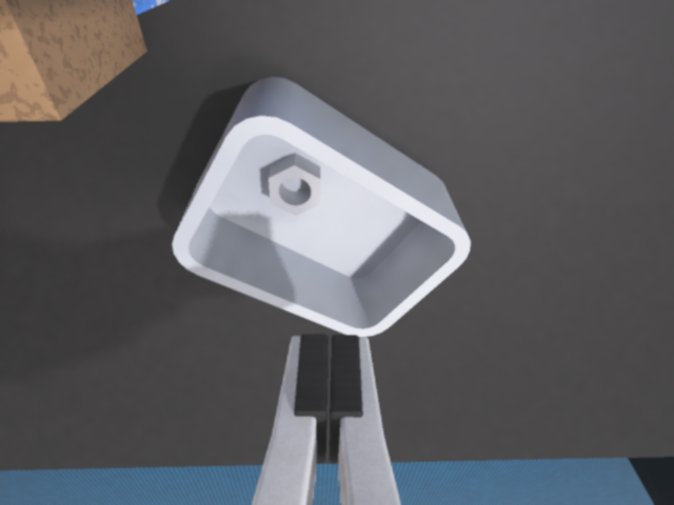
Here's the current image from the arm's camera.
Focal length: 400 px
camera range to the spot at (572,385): 27 cm.
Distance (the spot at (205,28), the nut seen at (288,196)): 6 cm.
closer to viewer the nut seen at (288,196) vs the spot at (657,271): The nut seen at (288,196).
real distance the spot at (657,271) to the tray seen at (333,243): 17 cm.
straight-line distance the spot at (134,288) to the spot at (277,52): 14 cm.
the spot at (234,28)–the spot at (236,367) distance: 19 cm.
